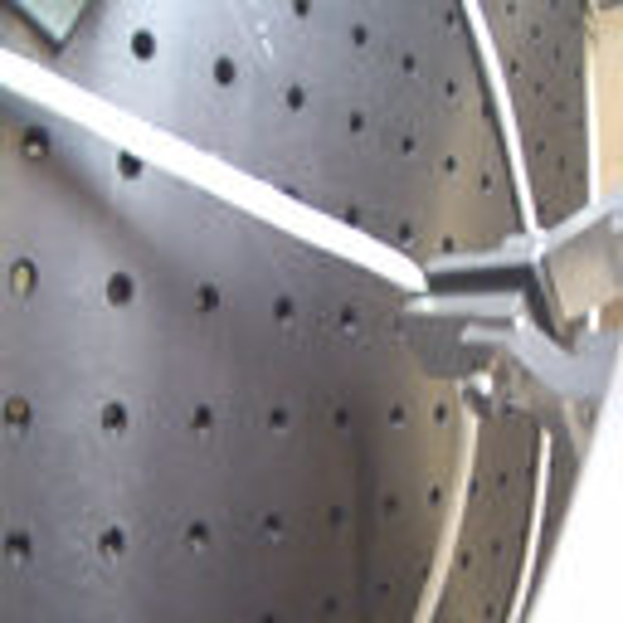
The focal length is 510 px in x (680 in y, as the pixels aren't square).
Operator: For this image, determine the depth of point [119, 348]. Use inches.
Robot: About 4.9 inches.
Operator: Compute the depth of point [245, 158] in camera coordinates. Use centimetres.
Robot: About 14.4 centimetres.
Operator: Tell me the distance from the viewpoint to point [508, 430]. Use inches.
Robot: About 9.0 inches.
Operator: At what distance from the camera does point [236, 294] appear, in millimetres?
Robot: About 144 millimetres.
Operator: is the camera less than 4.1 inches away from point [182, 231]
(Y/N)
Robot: N.
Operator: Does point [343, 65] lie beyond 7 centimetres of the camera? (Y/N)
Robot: Y.
